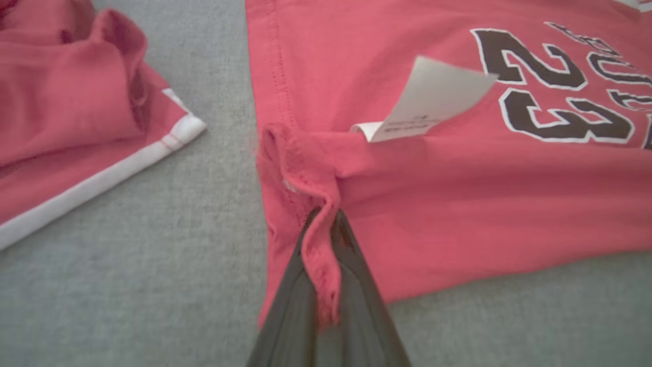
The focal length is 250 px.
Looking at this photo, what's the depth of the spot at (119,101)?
8.9 centimeters
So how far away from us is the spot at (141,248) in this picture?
9.3 centimeters
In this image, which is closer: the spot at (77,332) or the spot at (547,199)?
the spot at (77,332)
